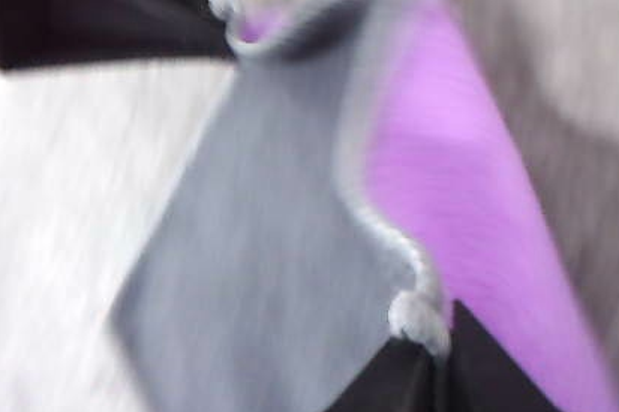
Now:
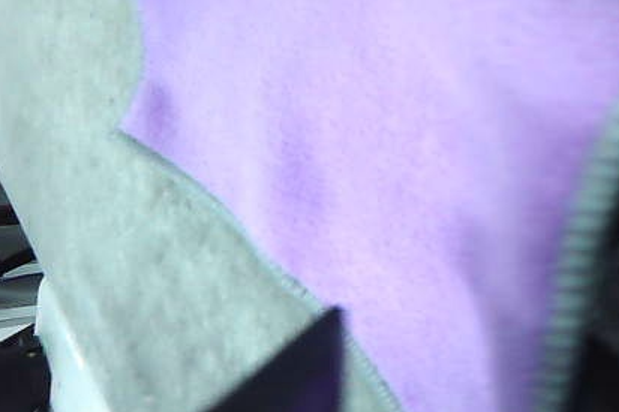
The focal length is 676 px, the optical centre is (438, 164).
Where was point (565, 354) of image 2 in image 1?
on the gripper
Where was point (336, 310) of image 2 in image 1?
on the gripper
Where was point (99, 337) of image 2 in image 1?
out of view
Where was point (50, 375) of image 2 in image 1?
out of view
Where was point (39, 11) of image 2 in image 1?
[34, 125]
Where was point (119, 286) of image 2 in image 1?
out of view
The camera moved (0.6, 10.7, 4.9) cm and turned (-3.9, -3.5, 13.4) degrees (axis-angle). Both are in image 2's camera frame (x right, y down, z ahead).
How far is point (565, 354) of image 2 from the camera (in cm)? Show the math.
Match in image 1: it moves with the camera, so can't triangulate
Depth by eye ≈ 10.2 cm
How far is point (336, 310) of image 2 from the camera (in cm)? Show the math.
Match in image 1: it moves with the camera, so can't triangulate
Depth by eye ≈ 12.3 cm
